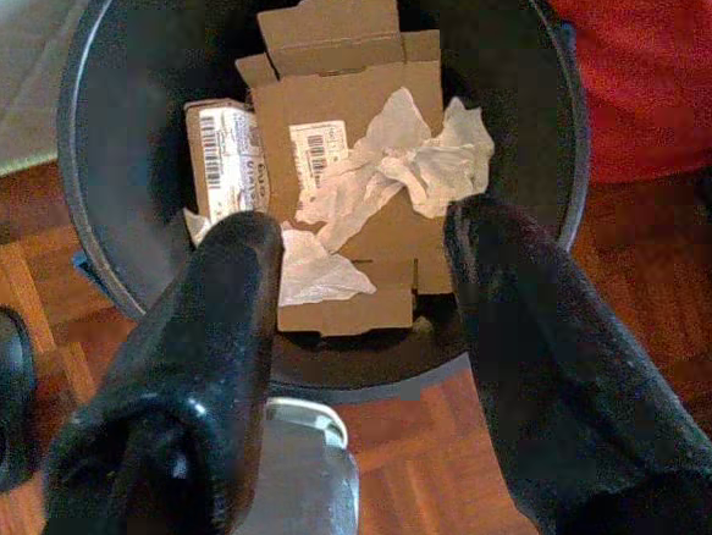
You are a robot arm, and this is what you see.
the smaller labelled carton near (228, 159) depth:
35.7 centimetres
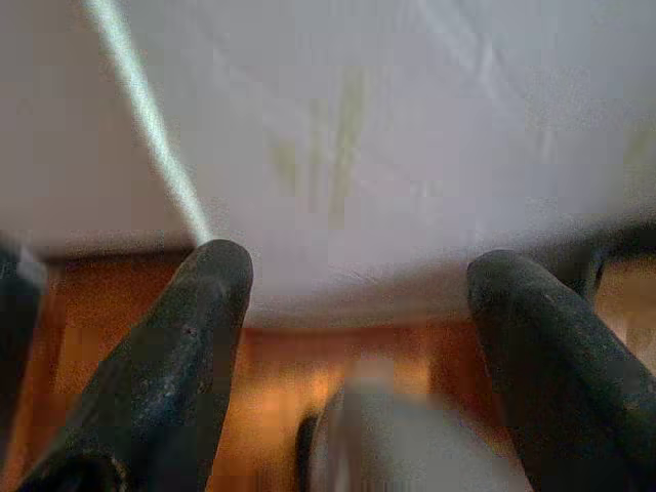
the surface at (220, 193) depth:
29.1 centimetres
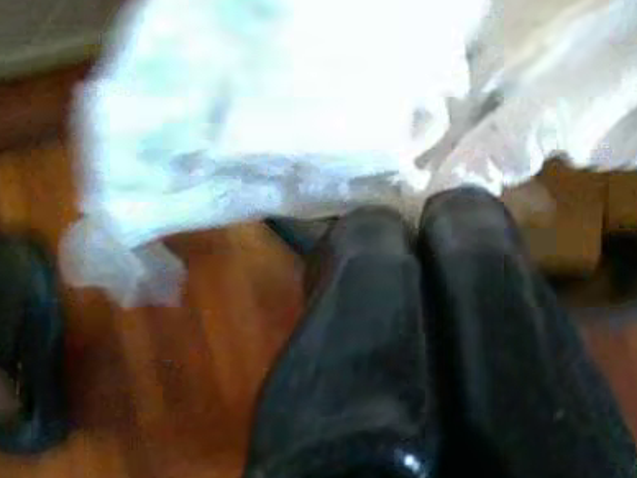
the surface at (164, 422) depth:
63.1 centimetres
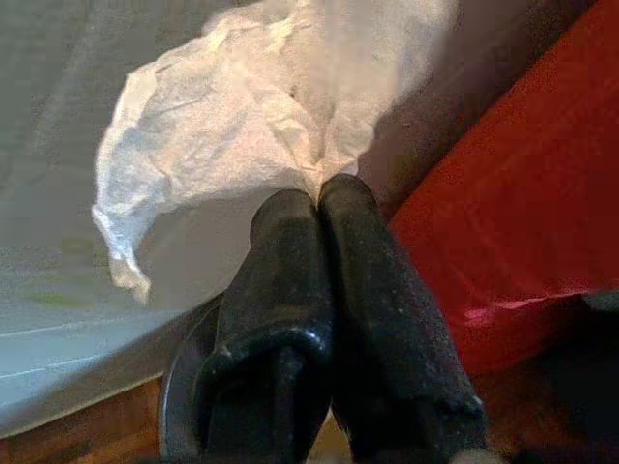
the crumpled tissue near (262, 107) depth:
9.7 centimetres
